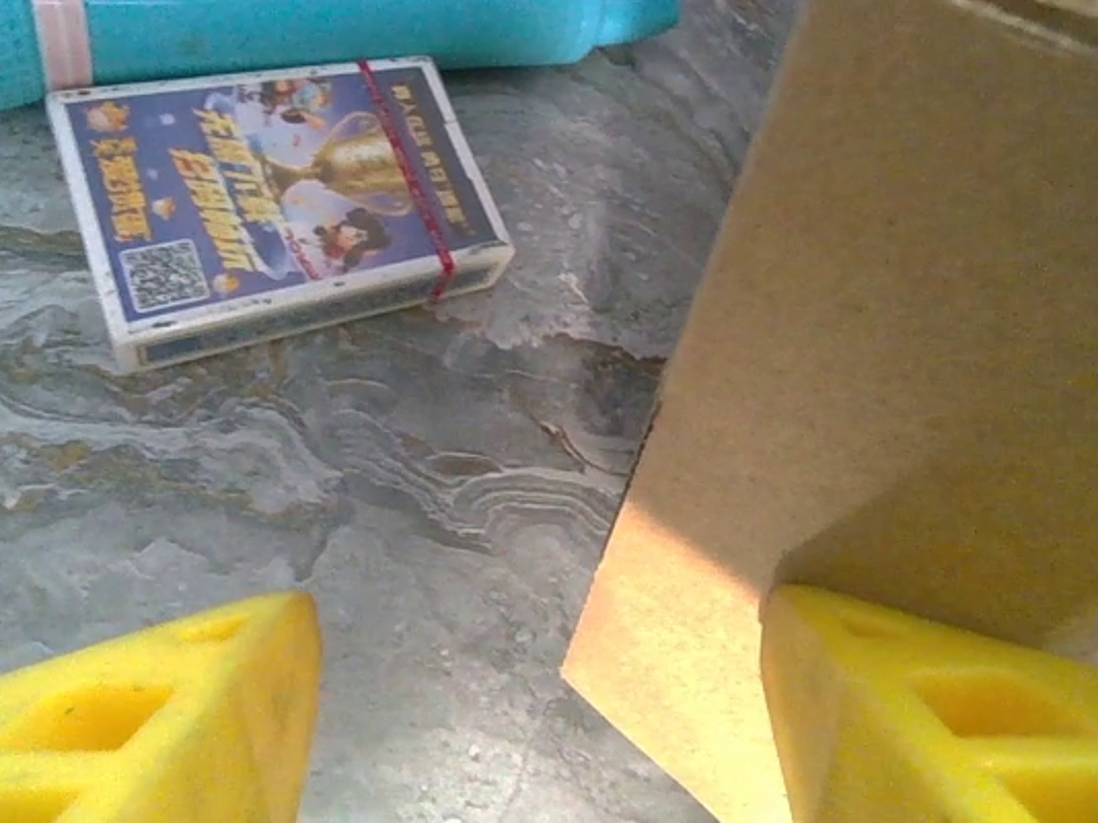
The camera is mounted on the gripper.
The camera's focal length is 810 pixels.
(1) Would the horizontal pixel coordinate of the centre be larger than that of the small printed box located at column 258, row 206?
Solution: Yes
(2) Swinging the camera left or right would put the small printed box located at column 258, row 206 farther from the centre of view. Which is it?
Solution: Right
